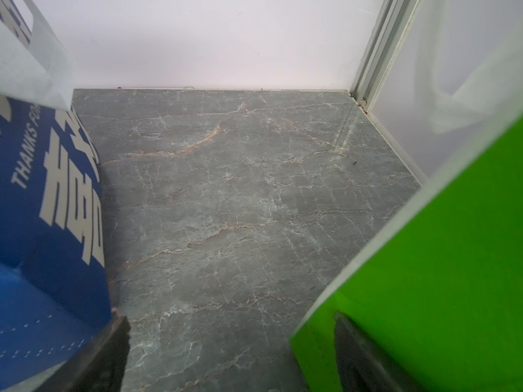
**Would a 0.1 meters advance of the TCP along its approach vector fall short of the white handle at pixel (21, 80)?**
no

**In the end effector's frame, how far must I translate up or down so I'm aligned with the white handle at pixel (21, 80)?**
0.083 meters up

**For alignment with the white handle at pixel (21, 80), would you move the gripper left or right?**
left

